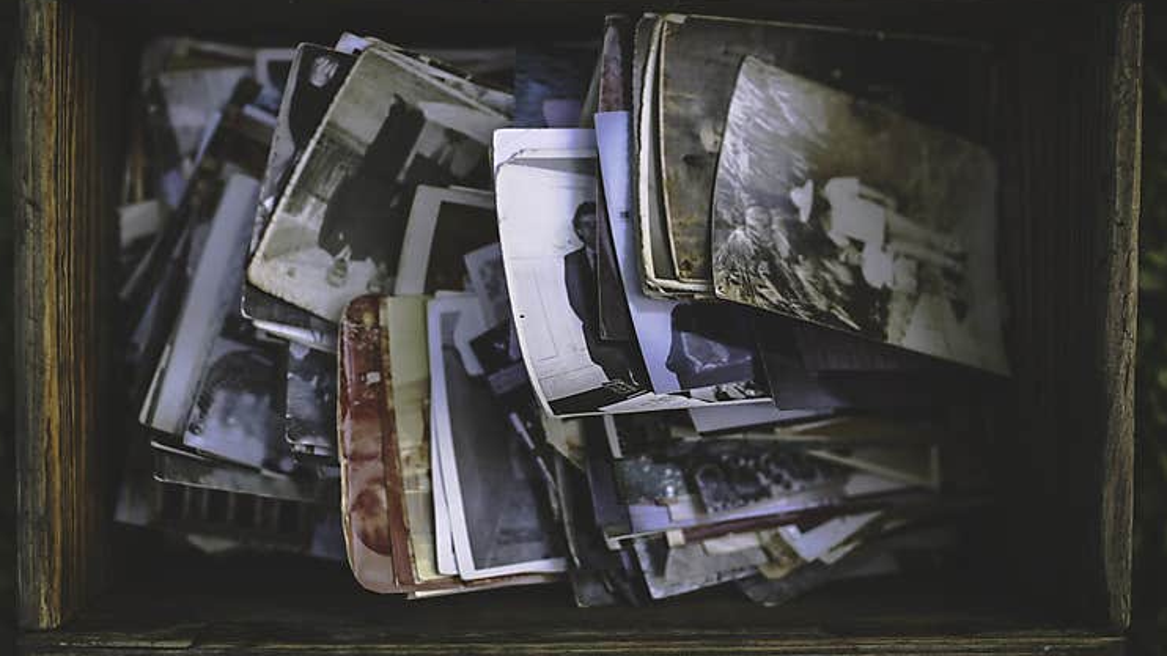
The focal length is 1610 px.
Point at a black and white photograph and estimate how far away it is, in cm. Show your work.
Position in the image: (801, 52)
Edge pixels: (659, 137), (977, 46)
Apparent span = √((977 - 659)² + (137 - 46)²) = 331 px
Real span ≈ 12.1 cm
Depth = focal length × real span / apparent span = 1610 × 12.1 / 331 = 58.9 cm
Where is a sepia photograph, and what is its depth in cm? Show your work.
Position in the image: (857, 221)
Edge pixels: (725, 126), (1002, 328)
Apparent span = √((1002 - 725)² + (328 - 126)²) = 343 px
Real span ≈ 12.6 cm
Depth = focal length × real span / apparent span = 1610 × 12.6 / 343 = 59.1 cm
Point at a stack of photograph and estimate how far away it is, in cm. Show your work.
Position in the image: (570, 304)
Edge pixels: (123, 298), (997, 310)
Apparent span = √((997 - 123)² + (310 - 298)²) = 874 px
Real span ≈ 32.9 cm
Depth = focal length × real span / apparent span = 1610 × 32.9 / 874 = 60.6 cm
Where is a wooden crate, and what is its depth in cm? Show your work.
Position in the image: (471, 0)
Edge pixels: (22, 323), (1131, 315)
Apparent span = √((1131 - 22)² + (323 - 315)²) = 1109 px
Real span ≈ 39.9 cm
Depth = focal length × real span / apparent span = 1610 × 39.9 / 1109 = 57.9 cm
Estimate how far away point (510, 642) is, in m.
0.571
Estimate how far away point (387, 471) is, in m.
0.602
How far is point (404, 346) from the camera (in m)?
0.602
